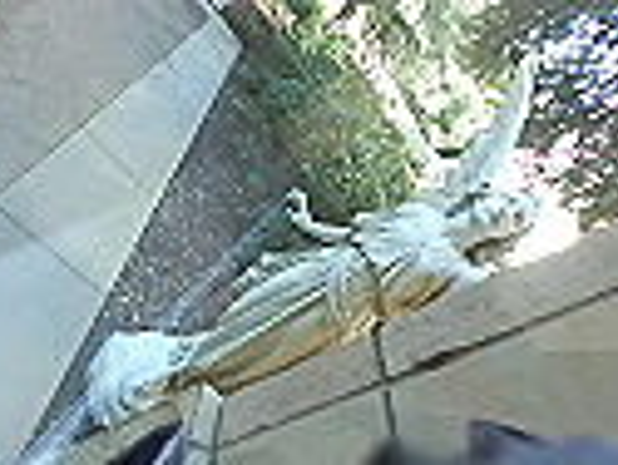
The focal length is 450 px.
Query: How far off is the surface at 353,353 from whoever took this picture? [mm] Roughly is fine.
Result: 563 mm.
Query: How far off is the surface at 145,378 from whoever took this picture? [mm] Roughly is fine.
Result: 1077 mm.
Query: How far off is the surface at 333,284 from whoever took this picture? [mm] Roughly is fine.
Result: 1020 mm.
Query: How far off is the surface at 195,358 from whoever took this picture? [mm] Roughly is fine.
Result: 1056 mm.
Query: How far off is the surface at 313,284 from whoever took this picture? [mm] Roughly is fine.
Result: 1023 mm.
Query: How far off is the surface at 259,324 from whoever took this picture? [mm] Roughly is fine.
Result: 1031 mm.
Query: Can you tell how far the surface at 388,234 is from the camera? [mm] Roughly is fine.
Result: 1020 mm.
